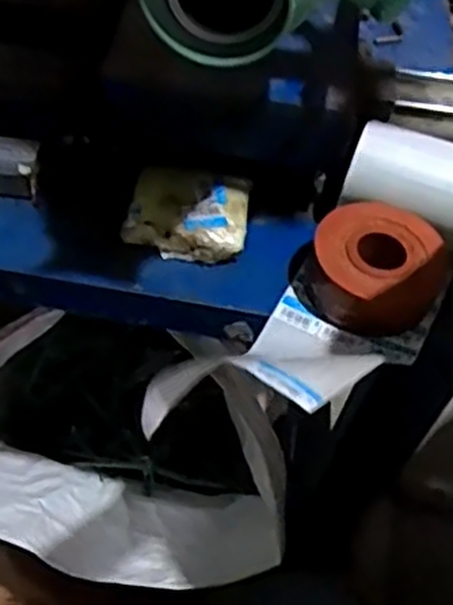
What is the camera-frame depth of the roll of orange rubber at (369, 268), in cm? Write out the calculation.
Edges: (307, 266), (448, 266)
Physical size across the view ≈ 10.9 cm
Apparent size = 448 - 307 = 141 px
Focal length ≈ 760 px
Distance = focal length · physical size / apparent size = 760 · 10.9 / 141 = 58.8 cm
